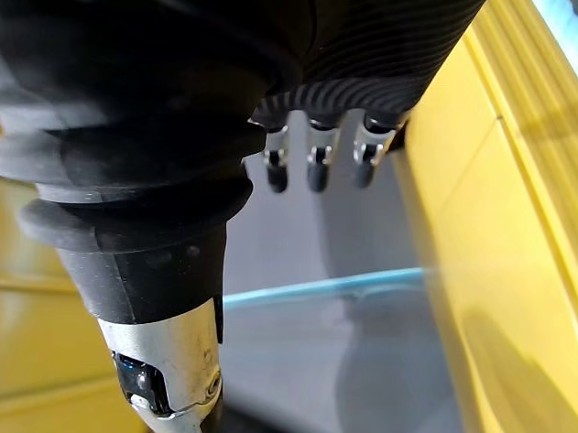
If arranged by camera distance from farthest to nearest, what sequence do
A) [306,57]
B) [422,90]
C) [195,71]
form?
[422,90] > [306,57] > [195,71]

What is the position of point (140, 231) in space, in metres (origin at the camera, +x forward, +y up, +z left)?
(0.060, -0.003, 0.033)

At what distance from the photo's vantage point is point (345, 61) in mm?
81

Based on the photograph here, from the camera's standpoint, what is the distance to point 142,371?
0.082 metres

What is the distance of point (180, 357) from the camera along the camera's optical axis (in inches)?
3.32

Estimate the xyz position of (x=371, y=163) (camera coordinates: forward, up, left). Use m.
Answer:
(0.178, 0.034, -0.052)

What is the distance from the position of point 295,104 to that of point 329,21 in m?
0.035

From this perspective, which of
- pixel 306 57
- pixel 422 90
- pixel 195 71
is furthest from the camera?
pixel 422 90

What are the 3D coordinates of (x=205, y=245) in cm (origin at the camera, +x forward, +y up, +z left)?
(7.4, -0.8, 2.3)

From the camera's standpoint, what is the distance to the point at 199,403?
0.304 ft

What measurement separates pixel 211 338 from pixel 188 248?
3.8cm

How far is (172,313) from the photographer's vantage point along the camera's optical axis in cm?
7.9

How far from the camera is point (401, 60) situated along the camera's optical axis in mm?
84

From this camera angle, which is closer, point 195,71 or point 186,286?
point 195,71

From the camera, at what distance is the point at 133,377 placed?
0.082 m

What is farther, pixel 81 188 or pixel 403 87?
pixel 403 87

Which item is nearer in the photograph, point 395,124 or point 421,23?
point 421,23

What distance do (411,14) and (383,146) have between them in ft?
0.325

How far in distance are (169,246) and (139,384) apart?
50mm

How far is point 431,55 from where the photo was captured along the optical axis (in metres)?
0.084

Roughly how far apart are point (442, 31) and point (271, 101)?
51 millimetres

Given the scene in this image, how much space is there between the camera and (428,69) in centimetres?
8.9

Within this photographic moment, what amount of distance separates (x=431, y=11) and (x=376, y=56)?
0.016 m
